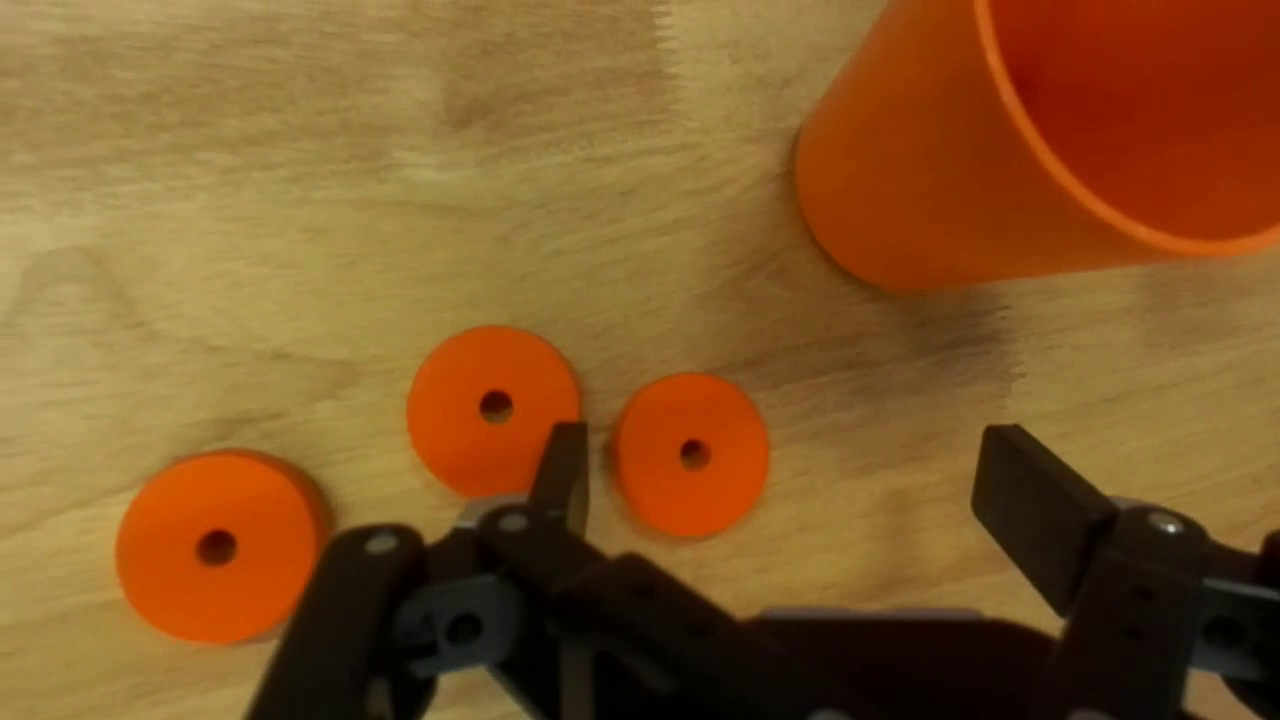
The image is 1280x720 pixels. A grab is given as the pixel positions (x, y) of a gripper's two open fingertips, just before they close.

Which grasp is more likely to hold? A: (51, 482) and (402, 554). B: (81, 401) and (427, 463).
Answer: A

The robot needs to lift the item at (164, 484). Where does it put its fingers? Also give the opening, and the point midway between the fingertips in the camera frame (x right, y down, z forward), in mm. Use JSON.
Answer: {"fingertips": [[166, 409], [289, 676]], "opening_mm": 59, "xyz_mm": [-83, 36, 147]}

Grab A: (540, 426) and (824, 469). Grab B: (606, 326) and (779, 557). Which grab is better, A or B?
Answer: B

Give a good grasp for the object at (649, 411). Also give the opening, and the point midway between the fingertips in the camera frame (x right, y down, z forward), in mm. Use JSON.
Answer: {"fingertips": [[621, 314], [755, 581]], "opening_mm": 70, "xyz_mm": [11, 20, 172]}

